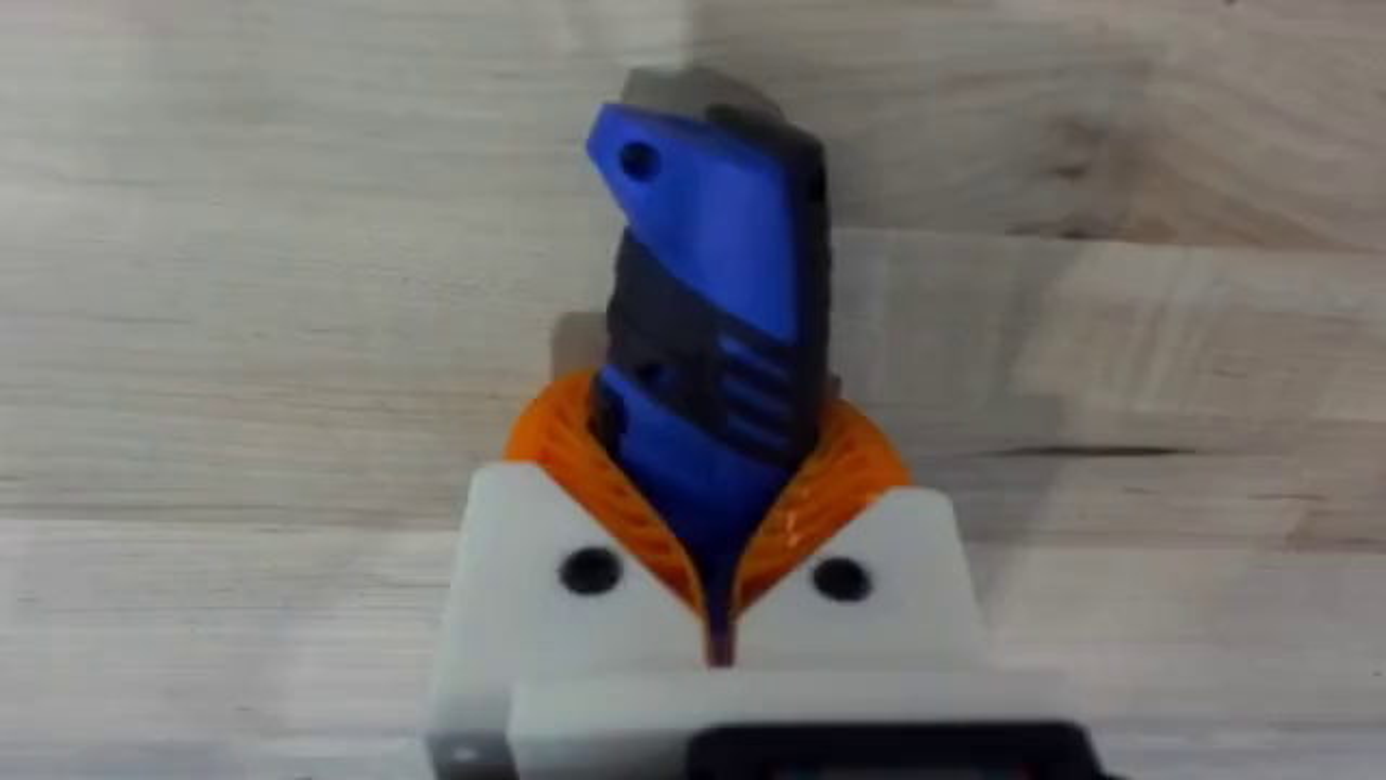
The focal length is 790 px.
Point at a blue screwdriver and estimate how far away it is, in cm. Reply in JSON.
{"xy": [711, 326], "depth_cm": 16.4}
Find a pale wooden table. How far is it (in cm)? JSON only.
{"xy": [258, 258], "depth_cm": 18.3}
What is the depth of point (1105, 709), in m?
0.27
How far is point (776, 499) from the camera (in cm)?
17.4
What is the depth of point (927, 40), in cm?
17.3
